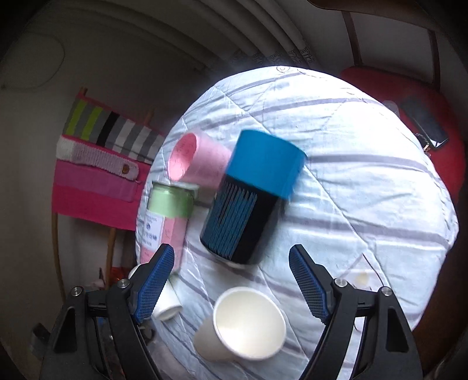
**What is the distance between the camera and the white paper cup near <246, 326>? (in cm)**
I'd estimate 12.2 centimeters.

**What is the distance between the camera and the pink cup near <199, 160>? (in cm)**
I'd estimate 17.8 centimeters.

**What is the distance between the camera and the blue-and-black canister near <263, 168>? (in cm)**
I'd estimate 12.8 centimeters.

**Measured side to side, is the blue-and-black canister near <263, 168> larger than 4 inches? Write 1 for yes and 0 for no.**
0

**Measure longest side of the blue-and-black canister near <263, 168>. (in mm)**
Roughly 102 millimeters at its longest.

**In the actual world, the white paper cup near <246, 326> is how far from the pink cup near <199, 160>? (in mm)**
About 161 millimeters, straight-line.

